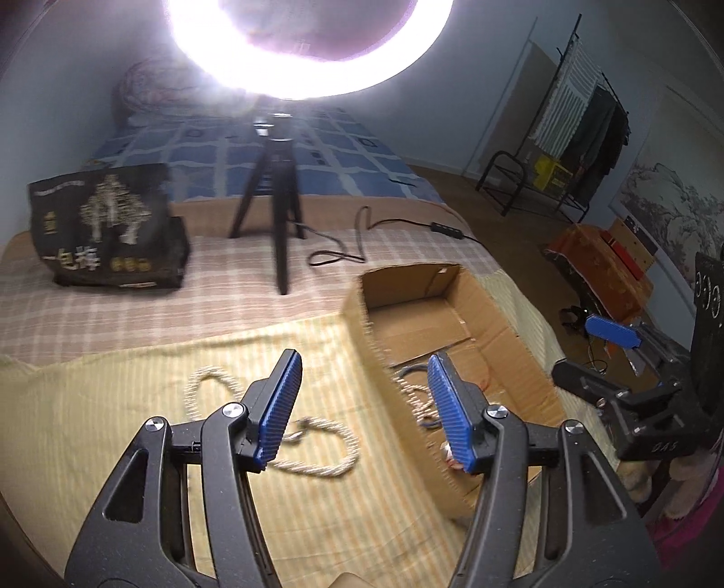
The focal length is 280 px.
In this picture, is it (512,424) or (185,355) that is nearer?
(512,424)

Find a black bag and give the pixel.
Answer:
[109, 226]

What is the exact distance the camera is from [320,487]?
18.9 centimetres

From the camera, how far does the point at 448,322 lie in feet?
1.163

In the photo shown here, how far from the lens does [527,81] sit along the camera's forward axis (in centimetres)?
143.5

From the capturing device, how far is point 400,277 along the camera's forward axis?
1.057 feet

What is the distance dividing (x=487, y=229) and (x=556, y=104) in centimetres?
109.0

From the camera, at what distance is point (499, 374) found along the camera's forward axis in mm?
311

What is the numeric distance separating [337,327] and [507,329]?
204 mm

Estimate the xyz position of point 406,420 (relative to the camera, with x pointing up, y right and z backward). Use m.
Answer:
(-0.112, 0.037, -0.211)

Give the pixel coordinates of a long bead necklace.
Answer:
(317,452)

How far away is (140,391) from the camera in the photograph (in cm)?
18.6

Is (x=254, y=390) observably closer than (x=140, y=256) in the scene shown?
Yes

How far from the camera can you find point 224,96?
702 mm

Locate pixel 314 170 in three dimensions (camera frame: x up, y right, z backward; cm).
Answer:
(27.1, -11.2, -61.1)

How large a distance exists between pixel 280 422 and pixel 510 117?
2.435m

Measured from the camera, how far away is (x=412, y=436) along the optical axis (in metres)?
0.205

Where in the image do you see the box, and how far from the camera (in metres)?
[507, 326], 0.304 metres

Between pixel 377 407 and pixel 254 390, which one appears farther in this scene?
pixel 377 407

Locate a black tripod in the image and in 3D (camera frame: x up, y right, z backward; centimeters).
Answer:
(278, 199), at (9.3, -9.0, -28.3)

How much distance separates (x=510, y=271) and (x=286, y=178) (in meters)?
1.227
